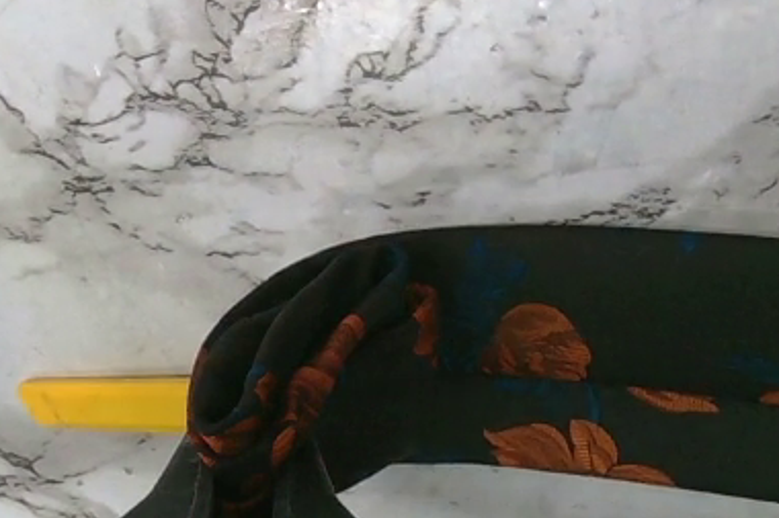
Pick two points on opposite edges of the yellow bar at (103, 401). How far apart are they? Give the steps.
Actual span ≈ 1.4 cm
Edge pixels: (103, 377), (103, 428)
Span in the image = 428 - 377 = 51 px
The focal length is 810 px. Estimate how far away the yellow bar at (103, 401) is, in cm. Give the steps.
Depth = focal length × actual span / span in the image = 810 × 1.4 / 51 = 22.2 cm
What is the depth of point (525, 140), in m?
0.158
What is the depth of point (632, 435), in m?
0.160
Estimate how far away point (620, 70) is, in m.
0.148
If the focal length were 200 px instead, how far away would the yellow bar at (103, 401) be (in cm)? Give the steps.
Depth = focal length × actual span / span in the image = 200 × 1.4 / 51 = 5.5 cm
